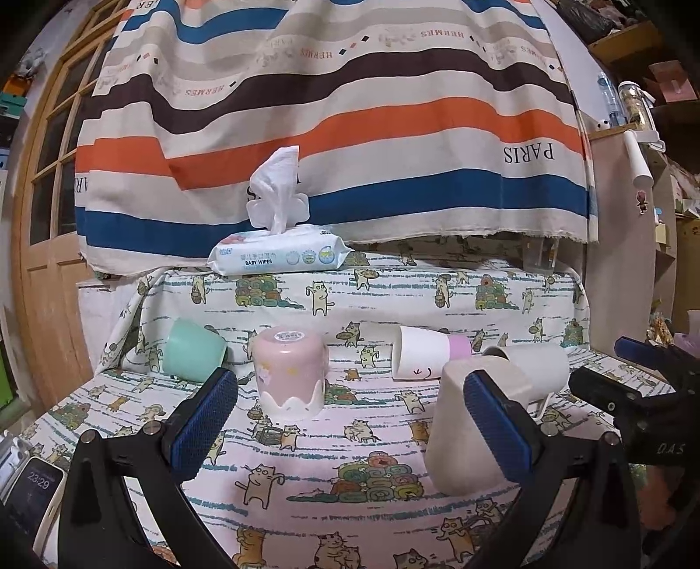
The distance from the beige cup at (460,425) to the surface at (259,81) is 20.6 inches.
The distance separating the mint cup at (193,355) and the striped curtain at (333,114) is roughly 17.8 inches.
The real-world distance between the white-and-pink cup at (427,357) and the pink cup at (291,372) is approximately 7.1 inches.
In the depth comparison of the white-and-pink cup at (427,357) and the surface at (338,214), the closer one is the white-and-pink cup at (427,357).
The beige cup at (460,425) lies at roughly 6.1 inches from the camera.
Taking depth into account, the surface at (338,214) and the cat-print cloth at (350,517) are 17.3 inches apart.
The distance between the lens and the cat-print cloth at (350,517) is 5.8 inches.
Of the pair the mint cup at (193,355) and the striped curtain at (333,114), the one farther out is the striped curtain.
